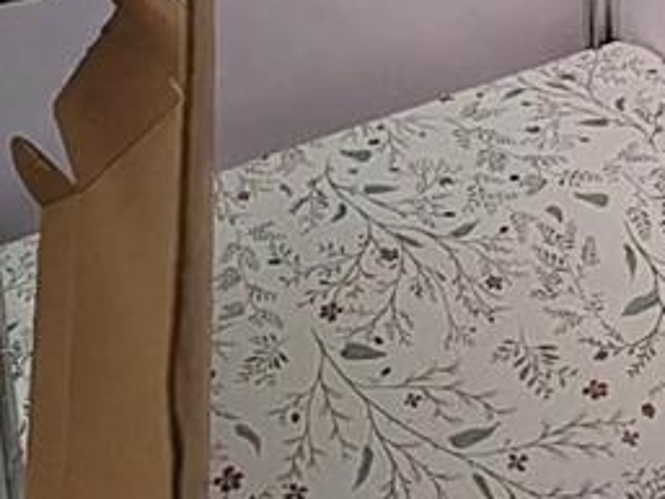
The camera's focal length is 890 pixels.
Quick check: how far is the point at (477, 249) from the point at (604, 288)? Answer in inches. 4.2 in.
what's the real distance the point at (542, 166) to the point at (11, 65)
Answer in inches. 19.1 in.
Using depth, how far is the point at (627, 477) from the point at (355, 164)? Answer in inches. 15.9 in.
What distance separates the point at (604, 288) from the camera? Answer in inches. 25.4 in.
What's the camera's distance to the point at (591, 42)? Answer in inches. 38.6 in.
How far back from the lens is the point at (627, 477)? Answer in inches. 20.3 in.
Give the depth of the point at (11, 65) relative to the camera. Answer in inches. 29.6 in.
Is the point at (477, 249) more in the foreground than the point at (355, 164)? Yes or no? Yes.
